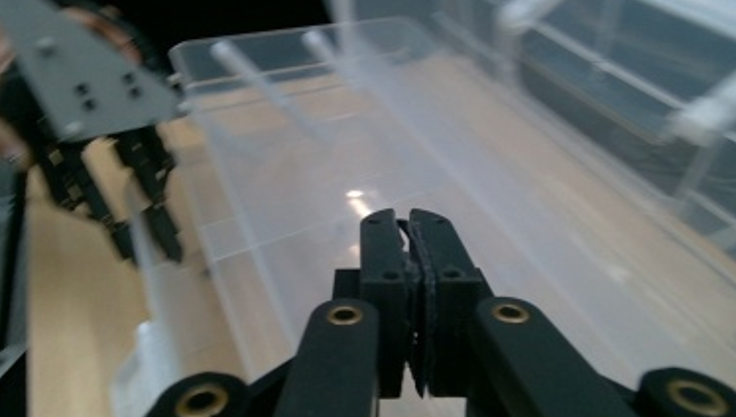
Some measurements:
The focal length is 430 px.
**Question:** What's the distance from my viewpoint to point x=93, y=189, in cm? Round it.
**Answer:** 25

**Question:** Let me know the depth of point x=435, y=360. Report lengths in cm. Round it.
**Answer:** 8

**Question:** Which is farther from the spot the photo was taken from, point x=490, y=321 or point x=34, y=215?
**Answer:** point x=34, y=215

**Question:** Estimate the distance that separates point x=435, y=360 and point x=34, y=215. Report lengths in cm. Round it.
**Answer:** 43

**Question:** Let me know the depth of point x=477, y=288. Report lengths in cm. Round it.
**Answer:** 8

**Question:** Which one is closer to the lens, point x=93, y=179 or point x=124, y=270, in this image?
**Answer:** point x=93, y=179

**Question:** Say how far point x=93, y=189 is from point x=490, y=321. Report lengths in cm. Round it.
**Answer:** 26

